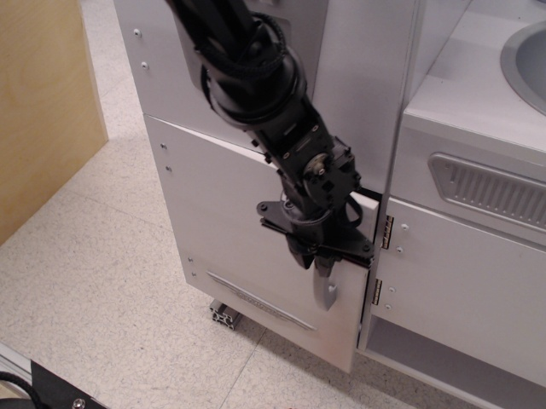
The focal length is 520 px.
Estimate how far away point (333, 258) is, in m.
0.425
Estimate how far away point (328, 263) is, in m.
0.425
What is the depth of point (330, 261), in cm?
42.1
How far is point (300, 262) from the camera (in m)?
0.458
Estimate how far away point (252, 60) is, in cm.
22.1
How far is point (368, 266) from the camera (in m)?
0.414
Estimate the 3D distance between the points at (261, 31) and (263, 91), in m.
0.029
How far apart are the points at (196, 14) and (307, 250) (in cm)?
28.7
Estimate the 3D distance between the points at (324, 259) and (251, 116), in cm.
20.3
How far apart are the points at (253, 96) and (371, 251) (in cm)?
20.2
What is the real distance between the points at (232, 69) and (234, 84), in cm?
1.6
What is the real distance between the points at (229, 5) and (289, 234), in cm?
25.3
